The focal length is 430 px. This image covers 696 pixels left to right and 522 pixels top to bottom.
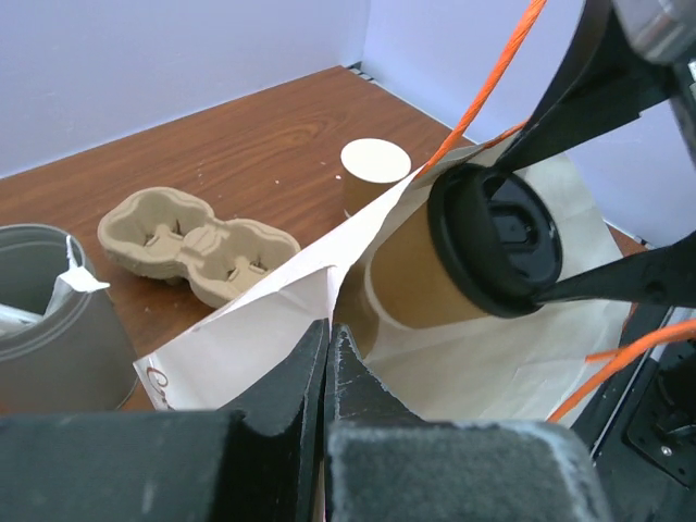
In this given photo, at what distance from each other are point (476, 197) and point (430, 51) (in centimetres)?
72.7

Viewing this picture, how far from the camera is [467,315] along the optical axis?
0.23 meters

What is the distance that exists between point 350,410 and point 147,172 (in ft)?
2.04

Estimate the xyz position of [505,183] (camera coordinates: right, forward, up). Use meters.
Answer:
(0.081, 0.228, 0.044)

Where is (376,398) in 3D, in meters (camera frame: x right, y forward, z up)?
(0.004, 0.086, -0.027)

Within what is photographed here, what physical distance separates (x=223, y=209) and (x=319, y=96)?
34.9 cm

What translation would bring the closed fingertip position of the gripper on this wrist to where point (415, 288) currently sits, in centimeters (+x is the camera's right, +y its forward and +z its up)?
(4.2, 8.9, 1.1)

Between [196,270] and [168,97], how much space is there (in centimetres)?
38.5

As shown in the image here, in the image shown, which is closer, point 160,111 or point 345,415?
point 345,415

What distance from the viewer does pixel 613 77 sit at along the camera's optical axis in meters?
0.16

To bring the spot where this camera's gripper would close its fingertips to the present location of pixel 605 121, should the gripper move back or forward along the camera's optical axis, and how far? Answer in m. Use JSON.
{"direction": "forward", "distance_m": 0.046}

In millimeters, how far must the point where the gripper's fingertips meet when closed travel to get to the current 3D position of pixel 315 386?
56

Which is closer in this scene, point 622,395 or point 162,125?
point 622,395

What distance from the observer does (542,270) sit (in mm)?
209

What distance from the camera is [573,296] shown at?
7.25 inches

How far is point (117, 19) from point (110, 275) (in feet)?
1.12

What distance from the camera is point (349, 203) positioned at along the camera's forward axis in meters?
0.57

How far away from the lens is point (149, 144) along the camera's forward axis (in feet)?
2.11

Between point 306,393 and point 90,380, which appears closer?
point 306,393

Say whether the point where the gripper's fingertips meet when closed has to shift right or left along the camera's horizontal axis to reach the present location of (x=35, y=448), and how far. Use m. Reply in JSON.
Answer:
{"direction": "left", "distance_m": 0.016}

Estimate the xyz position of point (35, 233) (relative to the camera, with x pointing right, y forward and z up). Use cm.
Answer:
(-24.7, 32.3, 2.4)

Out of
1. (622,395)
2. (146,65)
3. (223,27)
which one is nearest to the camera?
(622,395)

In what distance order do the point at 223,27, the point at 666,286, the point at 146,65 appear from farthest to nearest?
1. the point at 223,27
2. the point at 146,65
3. the point at 666,286

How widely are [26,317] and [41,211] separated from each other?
0.34 m

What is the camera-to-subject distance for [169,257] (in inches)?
16.88

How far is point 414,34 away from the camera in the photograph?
821 millimetres

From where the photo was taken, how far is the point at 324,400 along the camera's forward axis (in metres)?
0.09
